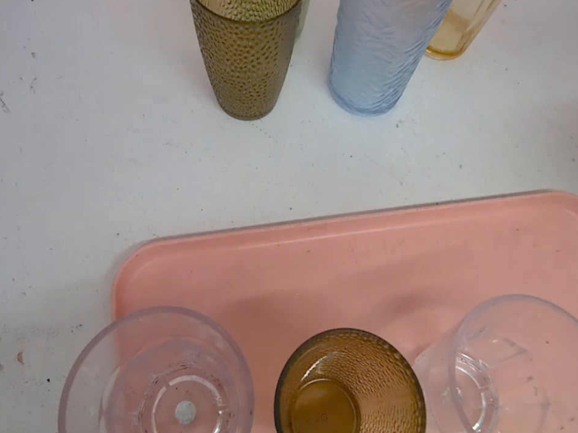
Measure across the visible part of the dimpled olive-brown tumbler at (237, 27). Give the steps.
True span ~ 6.8 cm
Endpoints: (197, 35), (299, 16)
Span in pixels = sqrt((299 - 197)**2 + (35 - 16)**2) = 104 px
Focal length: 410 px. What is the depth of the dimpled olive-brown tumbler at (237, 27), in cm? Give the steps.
Depth = focal length * true span / span in pixels = 410 * 6.8 / 104 = 26.8 cm
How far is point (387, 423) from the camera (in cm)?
23.6
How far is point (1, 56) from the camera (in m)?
0.347
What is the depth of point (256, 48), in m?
0.268
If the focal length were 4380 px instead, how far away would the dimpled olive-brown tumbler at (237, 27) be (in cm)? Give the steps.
Depth = focal length * true span / span in pixels = 4380 * 6.8 / 104 = 286.4 cm
